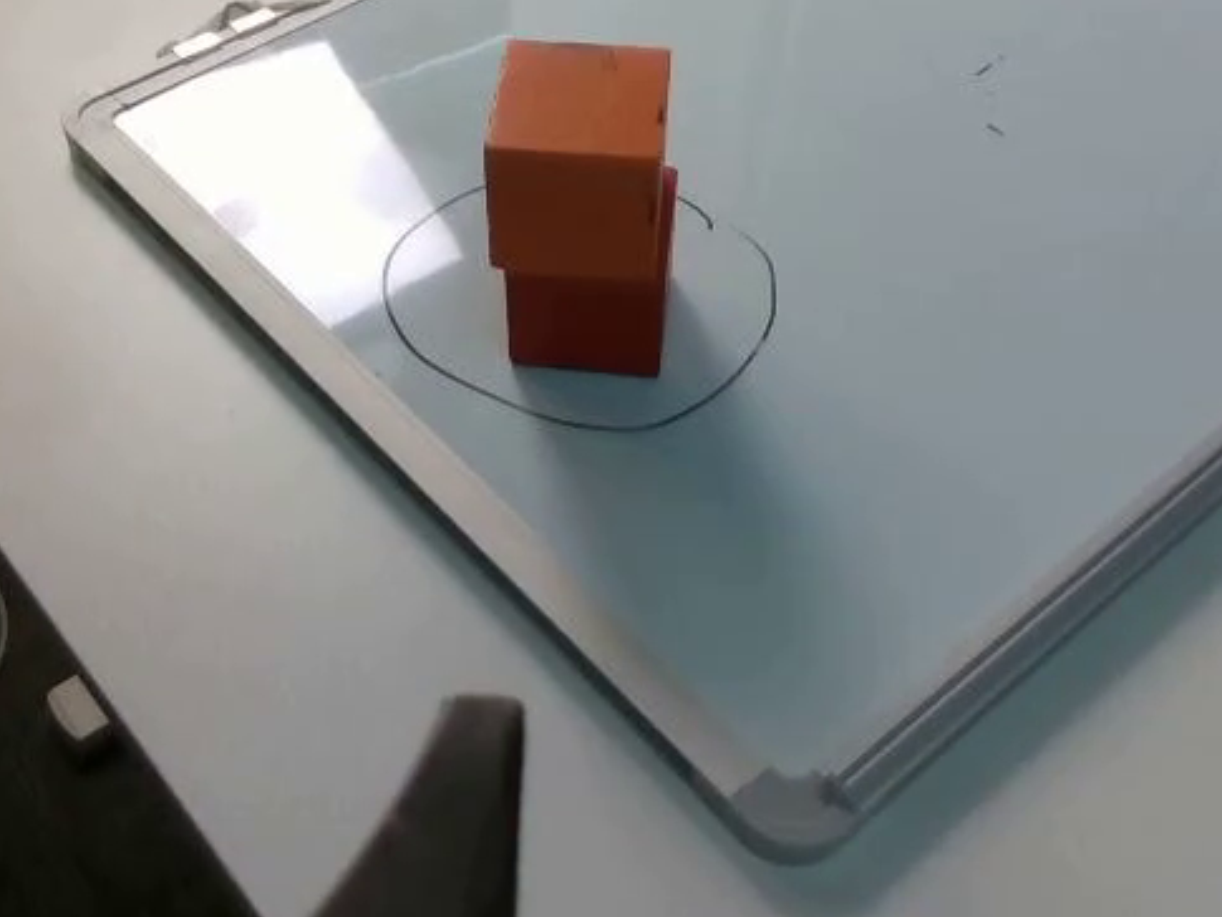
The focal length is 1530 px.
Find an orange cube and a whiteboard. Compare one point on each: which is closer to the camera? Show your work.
Orange cube: at (578, 112), depth ≈ 44.1 cm
Whiteboard: at (1004, 149), depth ≈ 58.8 cm
Compare the depths: 44.1 < 58.8
Answer: orange cube
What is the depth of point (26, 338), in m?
0.53
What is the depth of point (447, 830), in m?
0.09
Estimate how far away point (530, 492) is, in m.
0.48
